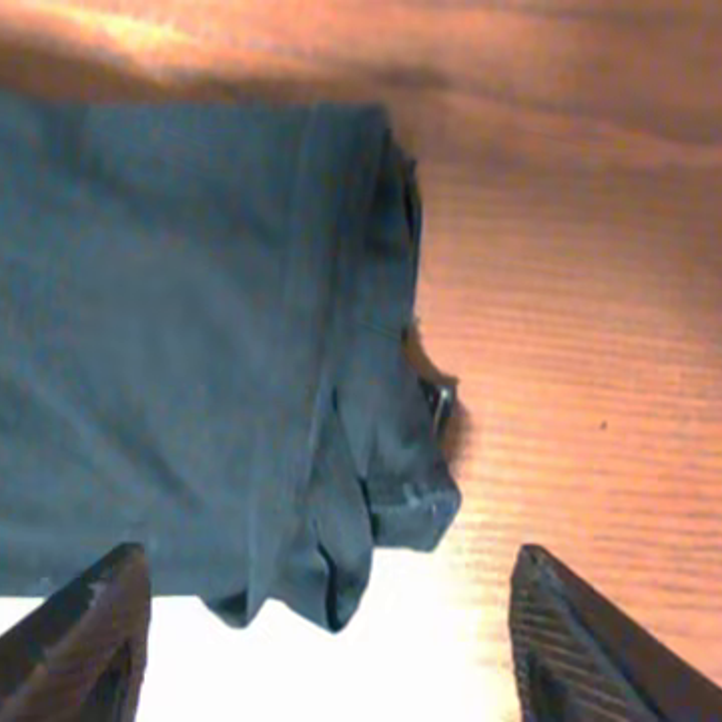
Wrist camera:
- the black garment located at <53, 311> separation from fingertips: 11.3 cm.
